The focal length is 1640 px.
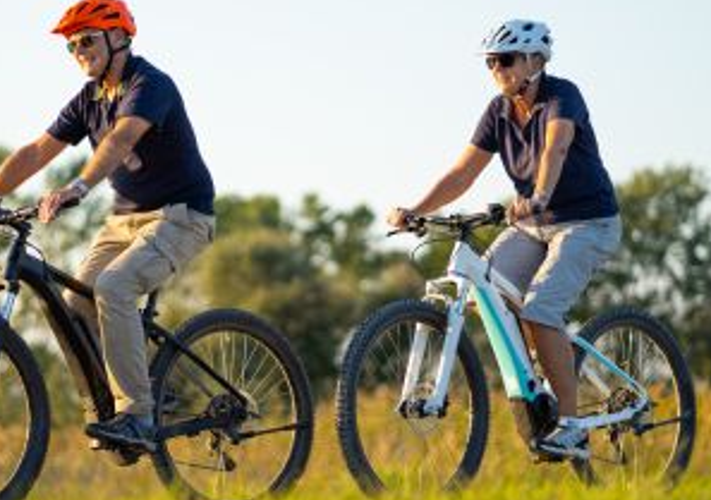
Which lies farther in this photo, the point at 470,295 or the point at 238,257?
the point at 238,257

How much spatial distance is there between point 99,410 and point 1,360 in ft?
2.19

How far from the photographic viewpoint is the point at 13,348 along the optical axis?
23.3ft

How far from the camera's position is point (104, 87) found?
25.2 feet

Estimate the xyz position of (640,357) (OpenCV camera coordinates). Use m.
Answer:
(1.60, 0.61, 9.35)

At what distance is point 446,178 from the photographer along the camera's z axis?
861 centimetres

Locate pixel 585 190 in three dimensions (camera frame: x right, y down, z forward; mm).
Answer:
(1164, -303, 8438)

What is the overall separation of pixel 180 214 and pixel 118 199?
0.37 meters

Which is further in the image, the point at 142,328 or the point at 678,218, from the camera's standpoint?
the point at 678,218

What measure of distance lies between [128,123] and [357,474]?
6.23ft

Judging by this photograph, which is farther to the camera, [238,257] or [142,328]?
[238,257]

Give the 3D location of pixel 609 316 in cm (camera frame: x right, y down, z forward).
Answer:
(140, 37, 919)

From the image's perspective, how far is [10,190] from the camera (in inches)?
302

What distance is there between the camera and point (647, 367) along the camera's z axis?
938 cm

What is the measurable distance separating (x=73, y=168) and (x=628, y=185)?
20.4 meters

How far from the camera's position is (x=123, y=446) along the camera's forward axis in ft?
24.6

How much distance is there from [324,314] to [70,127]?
4239 centimetres

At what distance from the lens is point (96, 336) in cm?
758

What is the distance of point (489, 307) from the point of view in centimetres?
816

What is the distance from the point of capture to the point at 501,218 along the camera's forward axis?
327 inches

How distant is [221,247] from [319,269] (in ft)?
12.0
